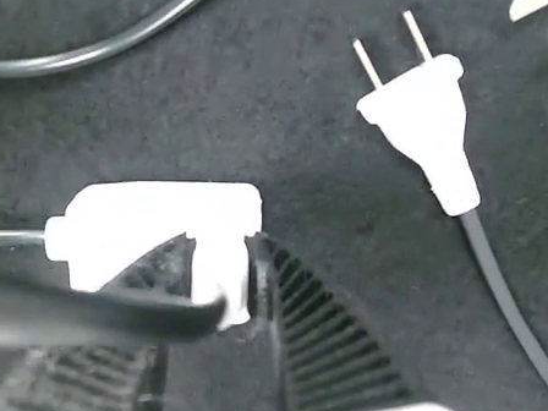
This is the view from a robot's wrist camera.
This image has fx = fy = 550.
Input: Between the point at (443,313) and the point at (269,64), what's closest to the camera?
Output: point at (269,64)
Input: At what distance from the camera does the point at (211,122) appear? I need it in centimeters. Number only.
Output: 14.0
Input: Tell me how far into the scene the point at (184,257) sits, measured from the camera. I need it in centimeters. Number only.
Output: 12.1
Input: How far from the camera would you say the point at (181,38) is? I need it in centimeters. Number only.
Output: 13.1
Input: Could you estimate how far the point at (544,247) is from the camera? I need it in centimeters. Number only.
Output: 15.1
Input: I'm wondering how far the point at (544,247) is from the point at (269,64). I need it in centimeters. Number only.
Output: 8.9
